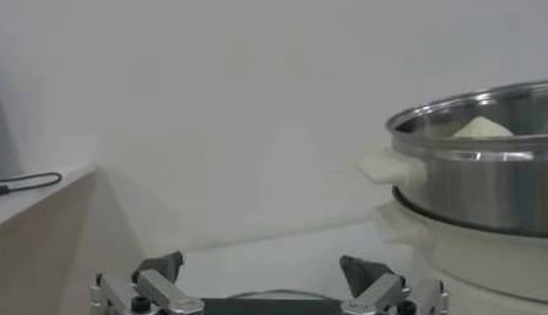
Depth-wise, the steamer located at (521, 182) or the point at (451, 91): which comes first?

The steamer located at (521, 182)

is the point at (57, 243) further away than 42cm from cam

Yes

